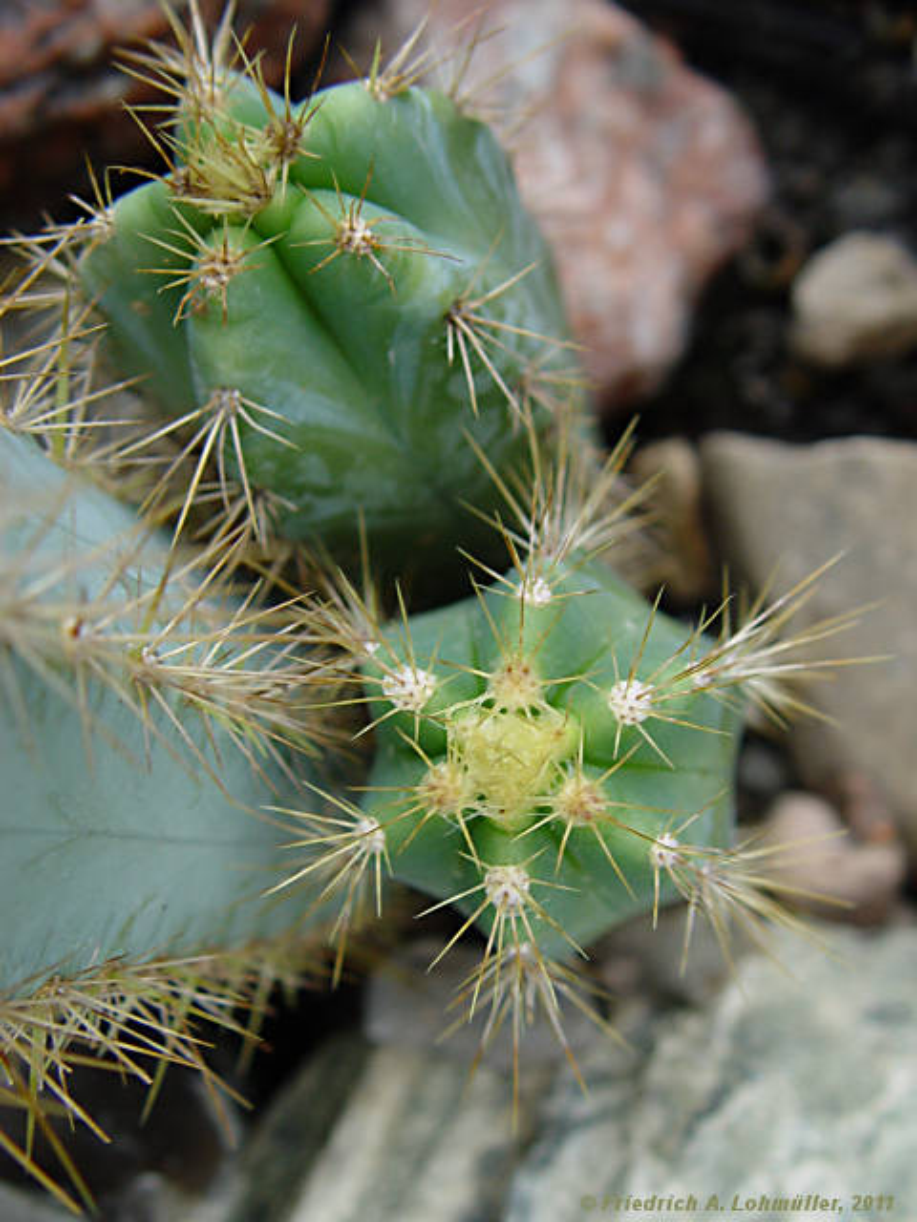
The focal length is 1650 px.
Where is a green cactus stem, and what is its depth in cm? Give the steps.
Pixel: (331, 306)
Opposite edges: (148, 58), (488, 508)
Size in pixels = sqrt((488 - 148)**2 + (508 - 58)**2) = 564 px
Real size ~ 8.0 cm
Distance = focal length * real size / size in pixels = 1650 * 8.0 / 564 = 23.4 cm
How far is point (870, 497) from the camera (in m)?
0.322
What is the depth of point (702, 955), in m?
0.292
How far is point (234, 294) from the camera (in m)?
0.221
